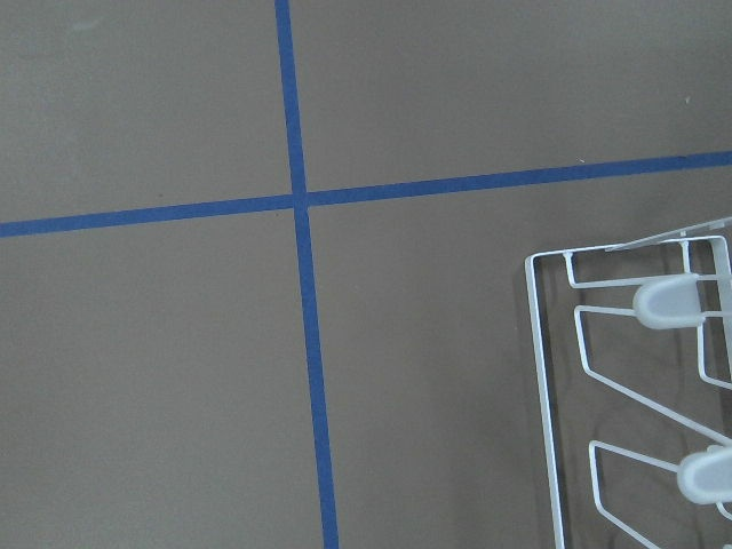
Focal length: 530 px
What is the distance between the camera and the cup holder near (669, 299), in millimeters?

About 205 millimeters from the camera.

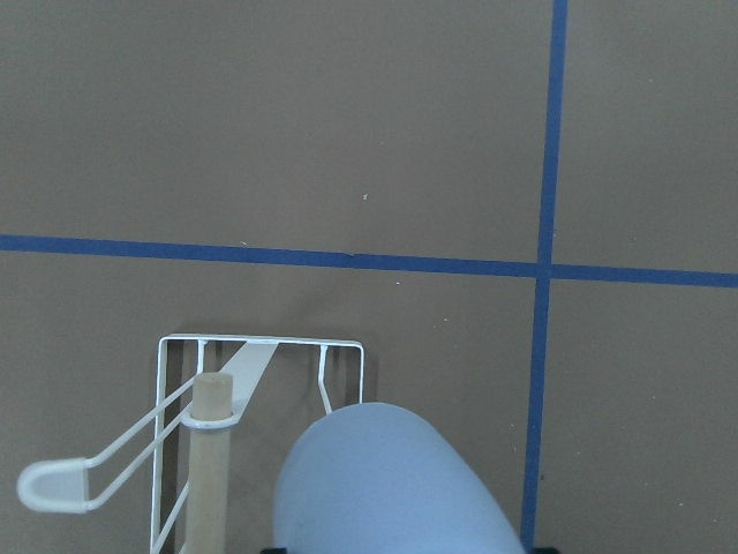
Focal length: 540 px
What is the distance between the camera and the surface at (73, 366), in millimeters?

About 351 millimeters from the camera.

